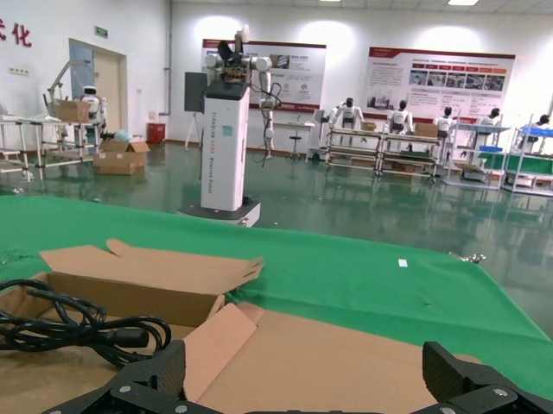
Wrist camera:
Q: Can you tell how far the spot at pixel (364, 127) is from the camera? No need to be exact.
A: Relative to the camera, the spot at pixel (364, 127) sits at a depth of 6.1 m.
Q: Can you tell how far the spot at pixel (322, 166) is from the camera? No need to be exact.
A: Relative to the camera, the spot at pixel (322, 166) sits at a depth of 6.1 m.
Q: Can you tell how far the spot at pixel (434, 237) is from the camera? No need to be exact.
A: Relative to the camera, the spot at pixel (434, 237) sits at a depth of 3.3 m.
Q: Can you tell how far the spot at pixel (355, 373) is from the camera? No need to be exact.
A: Relative to the camera, the spot at pixel (355, 373) sits at a depth of 0.4 m.
Q: Can you tell how far the spot at pixel (443, 202) is from the camera? No need to be exact.
A: Relative to the camera, the spot at pixel (443, 202) sits at a depth of 4.5 m.
Q: Can you tell how far the spot at pixel (111, 286) is from the camera? No need to be exact.
A: Relative to the camera, the spot at pixel (111, 286) sits at a depth of 0.4 m.
Q: Tell me how far into the scene the spot at pixel (412, 55) sits, measured from the camera. No need to be exact.
A: Measured from the camera, the spot at pixel (412, 55) is 6.0 m away.
